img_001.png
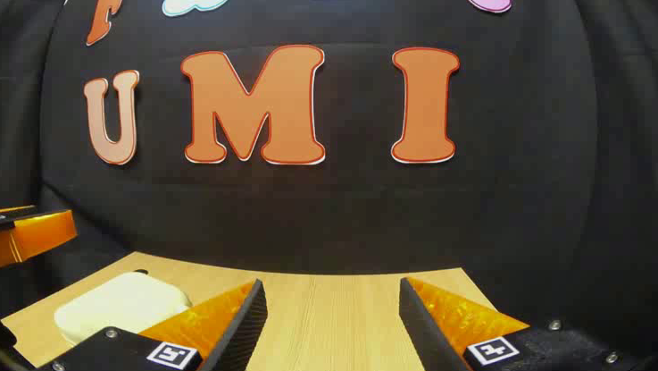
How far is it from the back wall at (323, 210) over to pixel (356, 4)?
Approx. 0.575 m.
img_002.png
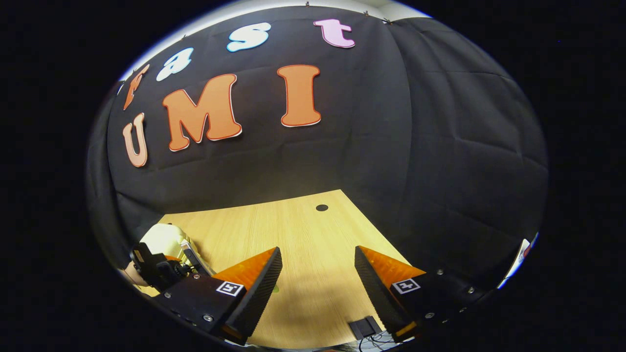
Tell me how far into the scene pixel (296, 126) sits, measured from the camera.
Approx. 0.589 m.
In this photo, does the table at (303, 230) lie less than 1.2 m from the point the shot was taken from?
Yes.
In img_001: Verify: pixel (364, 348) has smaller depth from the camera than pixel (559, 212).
Yes.
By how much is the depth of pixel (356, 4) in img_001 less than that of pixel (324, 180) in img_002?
0.210 m.
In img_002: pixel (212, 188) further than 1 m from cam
No.
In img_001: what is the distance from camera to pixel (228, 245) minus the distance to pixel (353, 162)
Approx. 0.101 m.
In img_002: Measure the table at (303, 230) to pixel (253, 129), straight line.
Approx. 0.466 m.
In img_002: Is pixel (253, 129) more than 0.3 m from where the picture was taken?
Yes.
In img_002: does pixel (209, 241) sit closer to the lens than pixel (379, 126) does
Yes.
